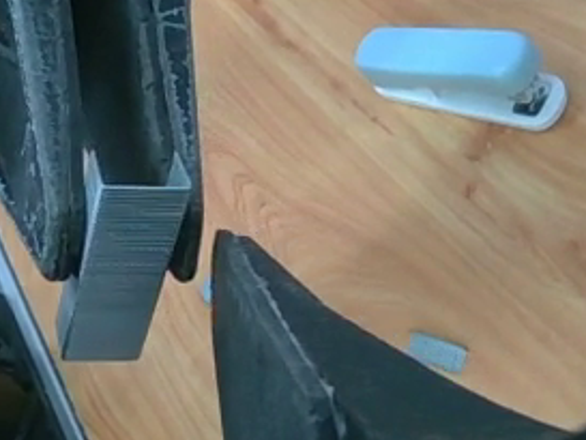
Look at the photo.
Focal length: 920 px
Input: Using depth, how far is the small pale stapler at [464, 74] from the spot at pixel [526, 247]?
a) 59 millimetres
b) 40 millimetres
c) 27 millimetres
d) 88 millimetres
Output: d)
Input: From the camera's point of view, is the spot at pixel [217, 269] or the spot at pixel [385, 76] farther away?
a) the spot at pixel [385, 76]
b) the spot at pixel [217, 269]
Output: a)
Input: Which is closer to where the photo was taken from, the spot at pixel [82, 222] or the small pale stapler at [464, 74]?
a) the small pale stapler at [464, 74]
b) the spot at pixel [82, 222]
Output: b)
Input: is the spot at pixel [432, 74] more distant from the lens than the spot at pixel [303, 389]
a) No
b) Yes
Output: b)
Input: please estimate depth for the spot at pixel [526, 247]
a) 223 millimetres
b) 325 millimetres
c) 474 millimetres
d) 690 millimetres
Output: c)
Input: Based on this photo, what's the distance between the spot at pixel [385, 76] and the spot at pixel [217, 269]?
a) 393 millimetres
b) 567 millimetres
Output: a)
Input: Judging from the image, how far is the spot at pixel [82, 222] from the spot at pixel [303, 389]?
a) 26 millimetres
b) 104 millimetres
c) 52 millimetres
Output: c)
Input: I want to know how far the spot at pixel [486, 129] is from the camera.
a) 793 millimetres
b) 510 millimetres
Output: b)
